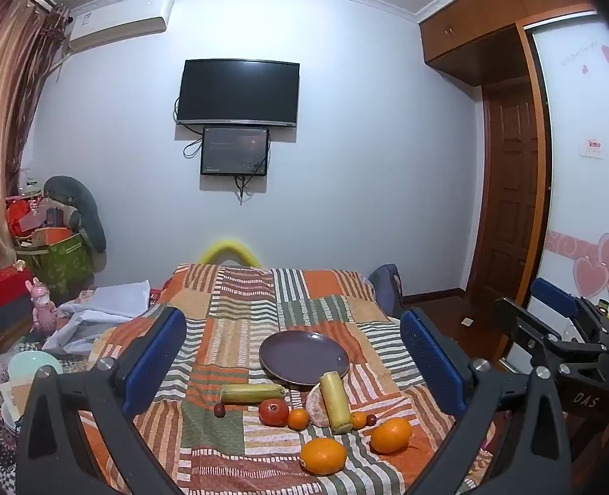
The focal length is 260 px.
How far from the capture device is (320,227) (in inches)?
66.72

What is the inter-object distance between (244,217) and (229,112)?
65.1cm

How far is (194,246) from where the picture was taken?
5.027 feet

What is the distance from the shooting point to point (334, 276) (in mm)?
915

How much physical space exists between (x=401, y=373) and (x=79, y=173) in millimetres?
2017

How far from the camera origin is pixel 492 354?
1.294m

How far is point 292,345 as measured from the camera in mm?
566

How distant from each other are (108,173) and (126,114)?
1.319ft

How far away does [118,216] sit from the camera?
1347mm

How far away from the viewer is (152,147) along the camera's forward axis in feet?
4.282

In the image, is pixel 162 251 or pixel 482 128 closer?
pixel 162 251

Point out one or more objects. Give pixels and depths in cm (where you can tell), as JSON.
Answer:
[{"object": "red persimmon", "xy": [273, 412], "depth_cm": 34.0}, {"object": "pale green bowl", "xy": [34, 366]}, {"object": "dark purple plate", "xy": [304, 356], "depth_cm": 53.5}, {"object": "wooden door", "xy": [511, 200], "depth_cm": 156.5}, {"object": "pink toy", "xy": [44, 309]}, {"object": "striped patchwork cloth", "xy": [230, 313], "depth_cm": 67.5}]

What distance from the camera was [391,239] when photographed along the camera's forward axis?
1851mm

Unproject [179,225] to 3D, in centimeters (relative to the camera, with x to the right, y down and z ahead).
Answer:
(-78.0, -13.0, 147.6)

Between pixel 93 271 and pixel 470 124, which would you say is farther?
pixel 470 124

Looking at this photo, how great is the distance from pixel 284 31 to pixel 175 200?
135.9cm

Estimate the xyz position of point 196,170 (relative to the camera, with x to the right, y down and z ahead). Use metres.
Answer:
(-0.652, -0.464, 1.418)
